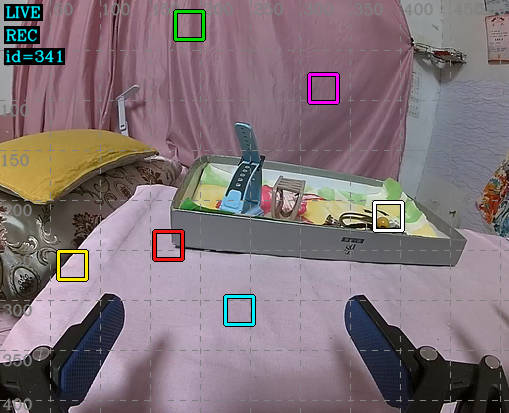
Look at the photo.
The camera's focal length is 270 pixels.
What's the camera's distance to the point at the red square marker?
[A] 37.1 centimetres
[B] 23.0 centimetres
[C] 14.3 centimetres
B
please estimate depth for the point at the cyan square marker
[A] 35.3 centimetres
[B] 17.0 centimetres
B
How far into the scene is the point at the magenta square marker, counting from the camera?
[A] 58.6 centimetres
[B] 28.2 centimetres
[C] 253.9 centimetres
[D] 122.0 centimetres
D
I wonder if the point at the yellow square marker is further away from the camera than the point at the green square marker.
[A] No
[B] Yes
A
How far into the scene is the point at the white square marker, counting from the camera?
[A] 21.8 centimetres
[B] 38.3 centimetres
B
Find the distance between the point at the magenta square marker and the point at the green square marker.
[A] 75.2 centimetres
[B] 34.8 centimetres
A
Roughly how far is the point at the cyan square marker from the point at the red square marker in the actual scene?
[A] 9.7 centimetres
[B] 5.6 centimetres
A
